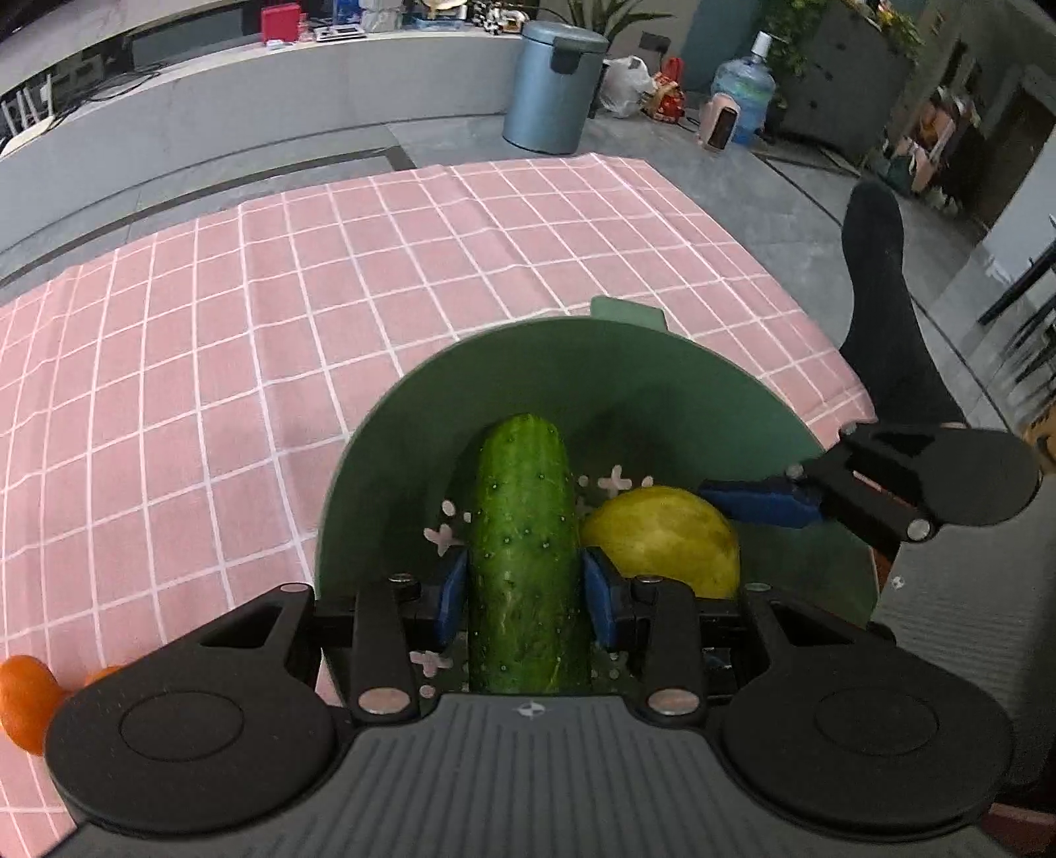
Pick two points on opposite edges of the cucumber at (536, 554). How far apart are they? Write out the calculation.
Real size ≈ 3.1 cm
Opposite edges: (469, 554), (579, 554)
Size in pixels = 579 - 469 = 110 px
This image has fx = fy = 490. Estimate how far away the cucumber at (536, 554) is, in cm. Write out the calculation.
Distance from the camera = focal length × real size / size in pixels = 490 × 3.1 / 110 = 13.8 cm
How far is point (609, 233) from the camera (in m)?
0.37
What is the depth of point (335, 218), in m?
0.33
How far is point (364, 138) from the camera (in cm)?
121.5
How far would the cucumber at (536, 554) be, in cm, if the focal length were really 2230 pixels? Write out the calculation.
Distance from the camera = focal length × real size / size in pixels = 2230 × 3.1 / 110 = 62.8 cm
